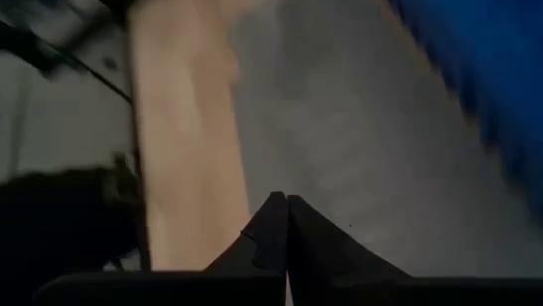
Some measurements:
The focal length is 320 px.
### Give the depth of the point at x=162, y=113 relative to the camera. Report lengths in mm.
506 mm.

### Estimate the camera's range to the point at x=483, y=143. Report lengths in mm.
293 mm.

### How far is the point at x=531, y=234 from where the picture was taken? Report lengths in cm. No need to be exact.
26 cm.

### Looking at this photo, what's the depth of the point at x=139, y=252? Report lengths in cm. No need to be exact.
43 cm.

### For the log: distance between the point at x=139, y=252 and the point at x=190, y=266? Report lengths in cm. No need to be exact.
9 cm.

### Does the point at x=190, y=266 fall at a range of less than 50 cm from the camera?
Yes.

